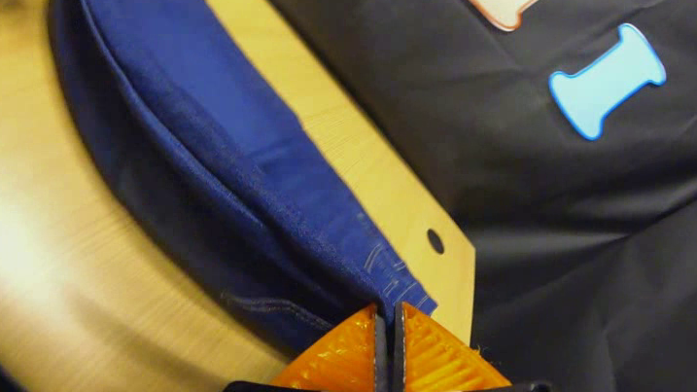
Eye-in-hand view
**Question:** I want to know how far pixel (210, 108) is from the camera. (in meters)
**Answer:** 0.314 meters from the camera.

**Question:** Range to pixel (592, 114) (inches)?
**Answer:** Maybe 16.8 inches.

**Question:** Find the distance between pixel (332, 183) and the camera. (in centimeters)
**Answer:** The depth is 40.6 centimeters.

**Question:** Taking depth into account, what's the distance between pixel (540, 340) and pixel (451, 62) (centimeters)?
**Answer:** It's about 76.9 centimeters.

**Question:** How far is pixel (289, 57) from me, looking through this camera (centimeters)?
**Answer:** Close to 52.1 centimeters.

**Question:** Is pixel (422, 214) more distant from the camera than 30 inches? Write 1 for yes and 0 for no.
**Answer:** 0

